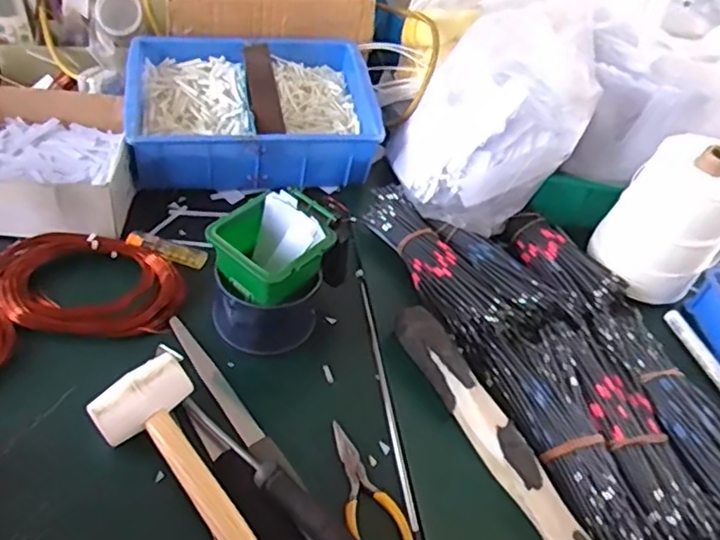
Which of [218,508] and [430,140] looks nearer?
[218,508]

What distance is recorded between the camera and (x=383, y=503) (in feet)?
1.694

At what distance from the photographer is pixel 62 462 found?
18.95 inches

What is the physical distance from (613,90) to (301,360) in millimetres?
417

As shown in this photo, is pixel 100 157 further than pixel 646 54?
Yes

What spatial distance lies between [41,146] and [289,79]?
319 mm

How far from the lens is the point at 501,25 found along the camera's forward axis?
713 mm

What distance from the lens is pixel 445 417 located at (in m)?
0.585

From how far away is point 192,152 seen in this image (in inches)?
27.33

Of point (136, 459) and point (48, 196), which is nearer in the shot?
point (136, 459)

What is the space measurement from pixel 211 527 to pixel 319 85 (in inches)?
22.71

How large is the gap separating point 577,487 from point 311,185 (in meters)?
0.441

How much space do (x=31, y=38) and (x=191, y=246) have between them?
398mm

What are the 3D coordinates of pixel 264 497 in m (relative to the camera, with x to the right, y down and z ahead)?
(-0.073, 0.173, 0.477)

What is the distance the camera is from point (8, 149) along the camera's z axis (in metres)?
0.684

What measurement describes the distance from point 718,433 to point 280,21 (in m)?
0.675

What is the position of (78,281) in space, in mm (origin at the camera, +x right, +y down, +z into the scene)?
(-291, 12, 631)

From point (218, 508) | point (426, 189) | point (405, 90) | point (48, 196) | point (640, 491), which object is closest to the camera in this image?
point (218, 508)

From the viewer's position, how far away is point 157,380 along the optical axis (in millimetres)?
507

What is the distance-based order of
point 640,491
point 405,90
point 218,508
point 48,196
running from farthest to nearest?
1. point 405,90
2. point 48,196
3. point 640,491
4. point 218,508

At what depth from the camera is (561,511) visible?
50.4 centimetres

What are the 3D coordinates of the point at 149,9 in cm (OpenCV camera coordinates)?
(-28.3, -34.9, 82.5)

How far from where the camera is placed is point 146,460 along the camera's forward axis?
512 mm
